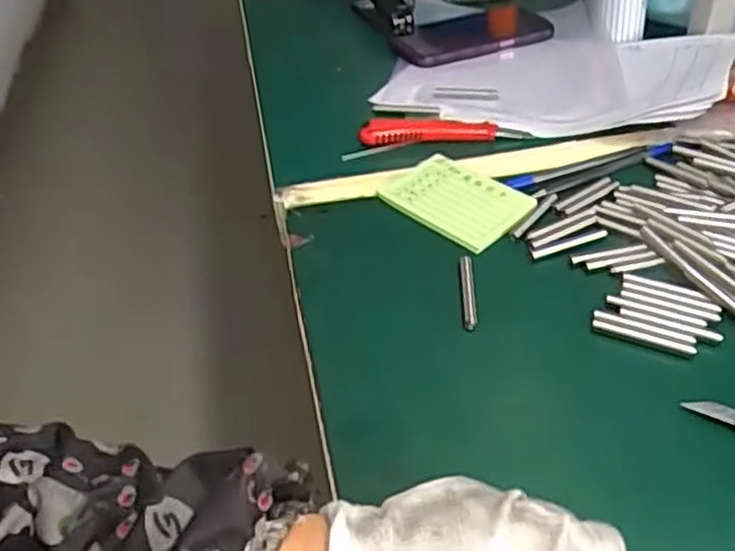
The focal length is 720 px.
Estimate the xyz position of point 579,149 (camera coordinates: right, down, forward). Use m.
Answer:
(0.177, -0.105, 0.575)

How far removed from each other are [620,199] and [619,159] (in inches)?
2.41

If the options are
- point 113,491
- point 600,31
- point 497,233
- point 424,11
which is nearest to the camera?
point 113,491

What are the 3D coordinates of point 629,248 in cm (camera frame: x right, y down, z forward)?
(17.5, -1.8, 46.0)

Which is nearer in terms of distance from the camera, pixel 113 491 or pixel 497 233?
pixel 113 491

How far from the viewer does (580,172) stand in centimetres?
53.1

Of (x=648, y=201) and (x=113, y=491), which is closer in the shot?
(x=113, y=491)

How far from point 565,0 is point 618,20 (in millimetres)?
124

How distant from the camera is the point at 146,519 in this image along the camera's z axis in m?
0.263

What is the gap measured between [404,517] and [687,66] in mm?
558

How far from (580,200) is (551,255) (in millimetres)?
64

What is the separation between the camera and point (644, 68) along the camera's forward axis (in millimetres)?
672

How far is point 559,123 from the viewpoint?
1.928 ft

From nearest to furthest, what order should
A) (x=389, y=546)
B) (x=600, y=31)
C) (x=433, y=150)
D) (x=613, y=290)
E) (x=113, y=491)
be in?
(x=389, y=546) → (x=113, y=491) → (x=613, y=290) → (x=433, y=150) → (x=600, y=31)

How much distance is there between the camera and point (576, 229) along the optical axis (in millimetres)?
482

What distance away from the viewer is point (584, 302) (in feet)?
1.400

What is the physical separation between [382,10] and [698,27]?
360 mm

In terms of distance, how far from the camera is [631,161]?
54.2cm

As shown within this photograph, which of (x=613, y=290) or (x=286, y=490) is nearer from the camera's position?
(x=286, y=490)

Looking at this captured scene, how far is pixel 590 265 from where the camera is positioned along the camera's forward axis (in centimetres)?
45.3

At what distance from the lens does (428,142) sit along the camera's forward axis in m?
0.580

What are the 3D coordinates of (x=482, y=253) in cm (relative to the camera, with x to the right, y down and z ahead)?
(7.8, -1.5, 47.2)

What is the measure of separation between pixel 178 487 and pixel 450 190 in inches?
12.59
